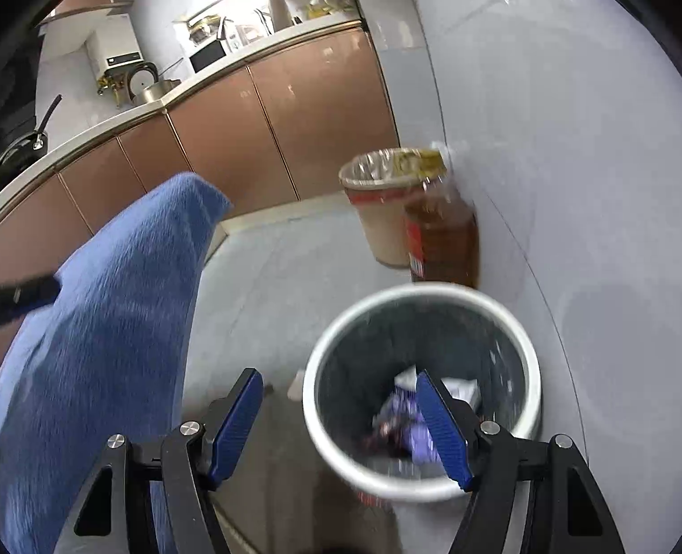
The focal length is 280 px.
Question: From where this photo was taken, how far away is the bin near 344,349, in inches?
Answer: 12.9 in

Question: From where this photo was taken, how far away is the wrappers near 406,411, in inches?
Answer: 12.6 in

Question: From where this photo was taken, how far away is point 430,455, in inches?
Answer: 10.2 in

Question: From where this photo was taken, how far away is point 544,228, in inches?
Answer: 8.5 in

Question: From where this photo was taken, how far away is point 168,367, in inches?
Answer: 6.7 in

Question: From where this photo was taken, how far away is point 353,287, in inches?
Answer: 30.4 in

